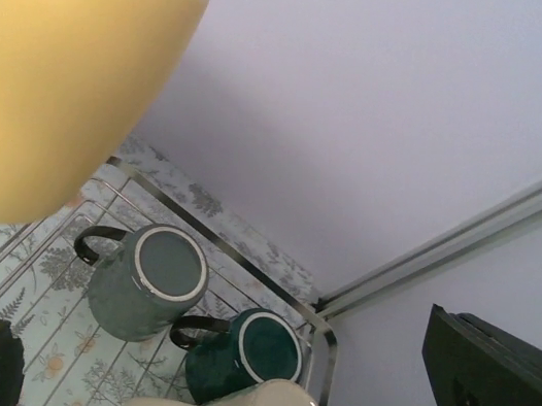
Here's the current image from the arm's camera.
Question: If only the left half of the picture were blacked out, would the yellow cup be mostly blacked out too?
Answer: Yes

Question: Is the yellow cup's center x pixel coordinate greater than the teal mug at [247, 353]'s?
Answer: No

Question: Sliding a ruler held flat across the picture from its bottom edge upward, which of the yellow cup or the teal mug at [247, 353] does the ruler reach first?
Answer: The teal mug

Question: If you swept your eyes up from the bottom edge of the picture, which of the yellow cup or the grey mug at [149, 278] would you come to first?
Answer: The grey mug

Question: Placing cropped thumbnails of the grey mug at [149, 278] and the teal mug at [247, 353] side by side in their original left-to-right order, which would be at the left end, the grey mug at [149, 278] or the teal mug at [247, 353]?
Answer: The grey mug

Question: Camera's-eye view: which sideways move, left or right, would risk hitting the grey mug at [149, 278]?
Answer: Left

